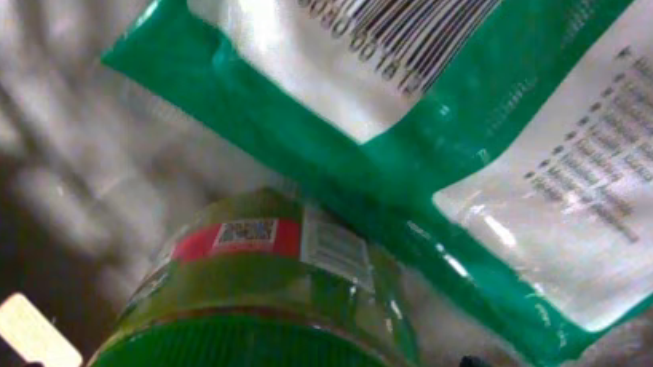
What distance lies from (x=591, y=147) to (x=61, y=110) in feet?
0.406

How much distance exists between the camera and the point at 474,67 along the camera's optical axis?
105mm

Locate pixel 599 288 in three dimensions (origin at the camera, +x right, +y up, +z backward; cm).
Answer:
(6.3, -2.5, -12.9)

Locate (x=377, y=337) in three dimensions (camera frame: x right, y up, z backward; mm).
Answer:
(8, -25, -85)

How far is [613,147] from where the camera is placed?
113 mm

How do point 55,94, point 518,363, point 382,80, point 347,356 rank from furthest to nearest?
point 518,363 > point 55,94 > point 382,80 > point 347,356

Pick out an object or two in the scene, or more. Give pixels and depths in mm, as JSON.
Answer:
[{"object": "green bottle", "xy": [269, 284], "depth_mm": 84}, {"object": "green-and-white pouch", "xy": [463, 125], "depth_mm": 109}]

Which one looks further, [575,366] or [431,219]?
[575,366]

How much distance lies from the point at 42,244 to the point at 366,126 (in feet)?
0.312

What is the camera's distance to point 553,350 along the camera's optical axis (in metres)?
0.141

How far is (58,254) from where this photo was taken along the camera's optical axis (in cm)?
13.7

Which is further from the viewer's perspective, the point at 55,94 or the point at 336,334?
the point at 55,94

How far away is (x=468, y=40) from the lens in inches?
4.04

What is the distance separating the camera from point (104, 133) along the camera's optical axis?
13.0 cm

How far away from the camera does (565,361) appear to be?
5.76 inches

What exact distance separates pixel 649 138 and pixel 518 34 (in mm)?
36

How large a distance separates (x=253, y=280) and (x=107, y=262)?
0.246 ft

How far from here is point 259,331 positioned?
73mm
